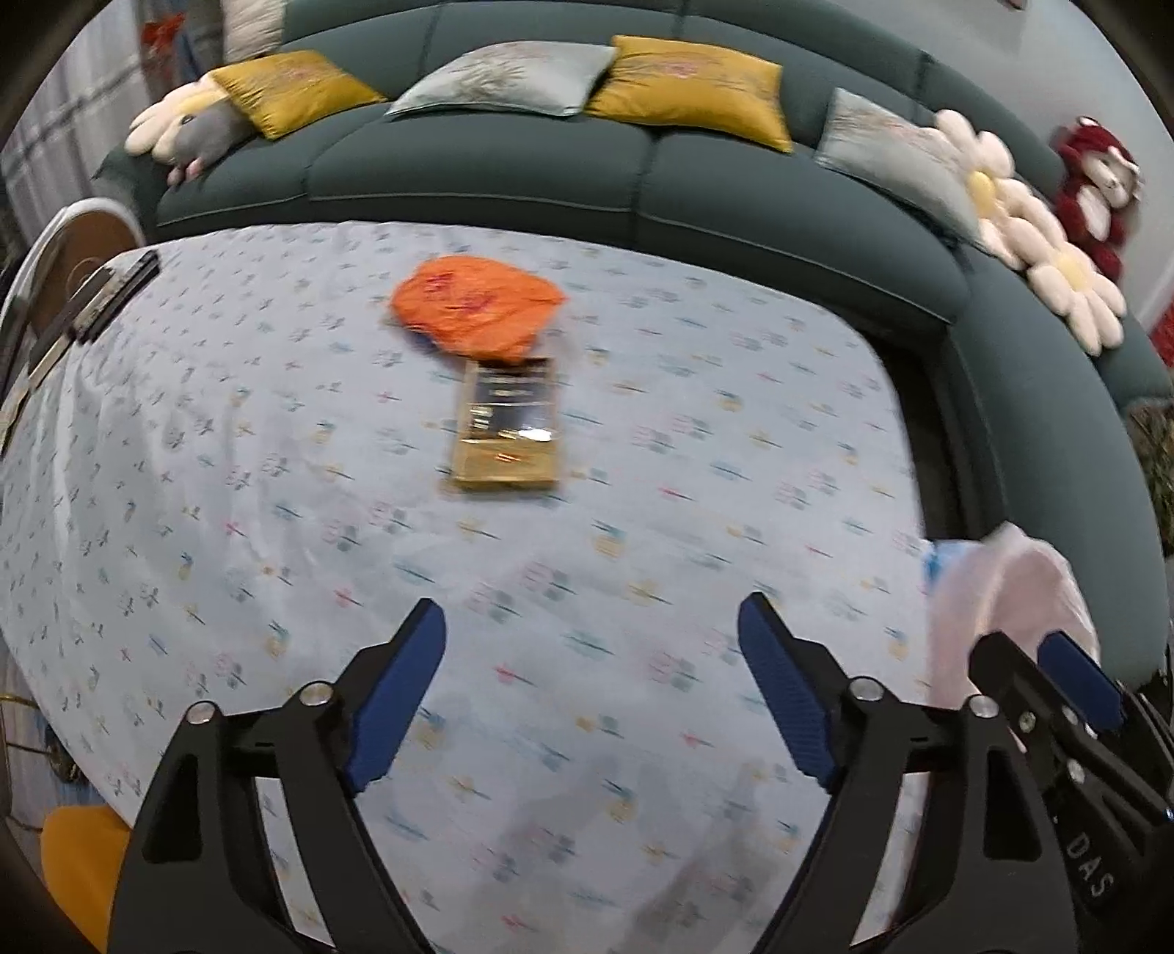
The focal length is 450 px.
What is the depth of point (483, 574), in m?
0.23
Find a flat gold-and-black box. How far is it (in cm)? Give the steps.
Position in the image: (511, 423)
Opposite edges: (457, 422), (558, 422)
Size in pixels = 558 - 457 = 101 px
Actual size: about 6.1 cm
Distance from the camera = focal length * actual size / size in pixels = 450 * 6.1 / 101 = 27.2 cm
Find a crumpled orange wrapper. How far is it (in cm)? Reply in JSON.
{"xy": [478, 304], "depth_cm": 30.0}
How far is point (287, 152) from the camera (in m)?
0.67
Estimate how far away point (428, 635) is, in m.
0.10
